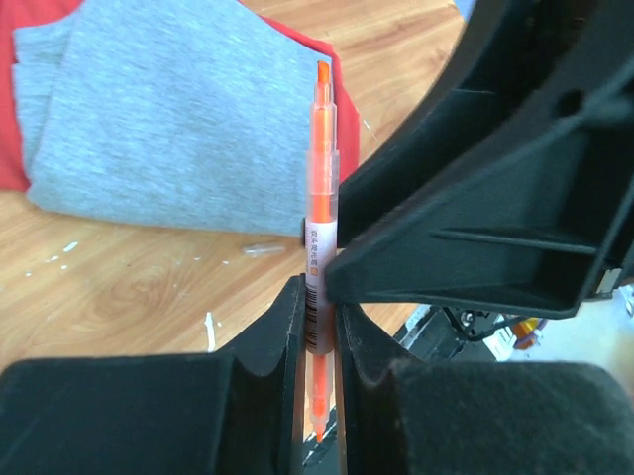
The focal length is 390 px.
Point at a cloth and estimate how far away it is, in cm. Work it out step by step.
Location: (228, 153)
Edge pixels: (19, 117), (357, 117)
Apparent size = 357 − 19 = 338 px
Real size ≈ 24.9 cm
Distance = focal length × real size / apparent size = 390 × 24.9 / 338 = 28.7 cm
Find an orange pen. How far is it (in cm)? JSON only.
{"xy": [322, 200], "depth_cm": 11.4}
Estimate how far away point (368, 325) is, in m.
0.100
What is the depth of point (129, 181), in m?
0.239
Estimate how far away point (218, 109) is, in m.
0.274
